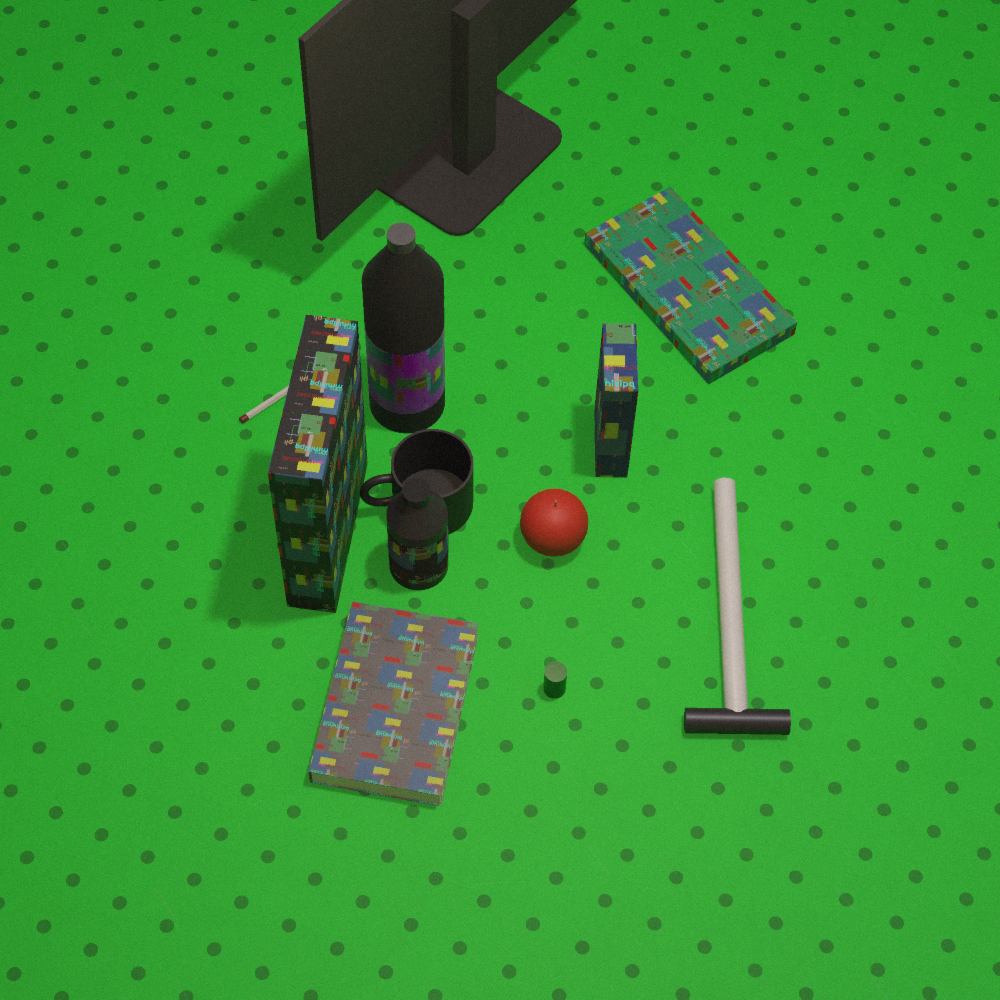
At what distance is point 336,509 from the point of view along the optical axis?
221.4 centimetres

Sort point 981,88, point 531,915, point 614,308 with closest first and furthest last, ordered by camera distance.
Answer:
point 531,915
point 614,308
point 981,88

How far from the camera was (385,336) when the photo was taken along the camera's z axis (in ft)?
7.506

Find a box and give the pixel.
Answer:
(319, 463)

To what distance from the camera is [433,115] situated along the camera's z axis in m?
2.522

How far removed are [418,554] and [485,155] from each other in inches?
24.24

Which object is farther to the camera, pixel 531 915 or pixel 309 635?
pixel 309 635

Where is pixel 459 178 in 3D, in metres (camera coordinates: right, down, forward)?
(-0.050, -0.398, 2.628)

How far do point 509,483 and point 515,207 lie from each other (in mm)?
401

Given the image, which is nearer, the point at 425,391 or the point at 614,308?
the point at 425,391

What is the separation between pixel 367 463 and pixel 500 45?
0.549 meters

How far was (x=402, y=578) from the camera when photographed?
232.3 cm

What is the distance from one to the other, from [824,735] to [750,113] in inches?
34.21

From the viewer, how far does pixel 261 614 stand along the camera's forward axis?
91.25 inches

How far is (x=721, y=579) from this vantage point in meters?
2.326

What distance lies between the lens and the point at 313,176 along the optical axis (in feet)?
7.780

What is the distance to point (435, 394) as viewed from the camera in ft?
7.883

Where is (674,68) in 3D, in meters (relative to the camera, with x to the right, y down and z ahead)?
(0.225, -0.557, 2.742)

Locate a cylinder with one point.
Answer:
(555,680)
